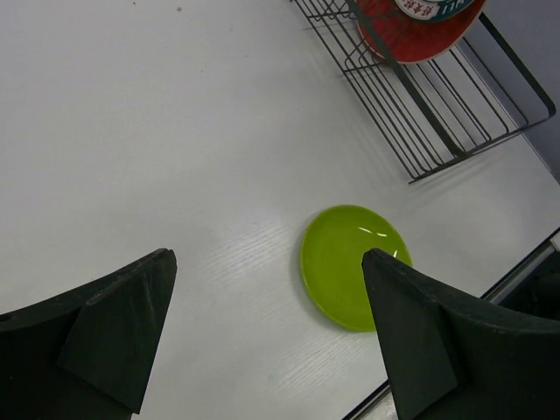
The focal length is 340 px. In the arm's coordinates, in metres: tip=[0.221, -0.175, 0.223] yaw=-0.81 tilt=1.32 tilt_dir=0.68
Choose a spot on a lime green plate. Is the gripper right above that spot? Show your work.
Lime green plate: pixel (343, 232)
Spot straight below the gripper: (207, 316)
Gap right in the picture ~ 0.156 m
Gap up in the picture ~ 0.106 m
Picture right, in the arm's axes = (cos(yaw), sin(yaw)) = (cos(-0.81), sin(-0.81)) = (0.689, -0.724)
Picture up, in the arm's axes = (-sin(yaw), cos(yaw)) = (0.724, 0.689)
Move = gap right * picture right + gap up * picture up = 0.156 * (0.689, -0.724) + 0.106 * (0.724, 0.689) = (0.184, -0.040) m
Goal = tip + move = (0.221, -0.175) + (0.184, -0.040) = (0.405, -0.215) m
Length of the move = sqrt(0.184**2 + (-0.040)**2) = 0.188 m
Lined up (within 0.02 m)? 0.188 >= 0.02, so no
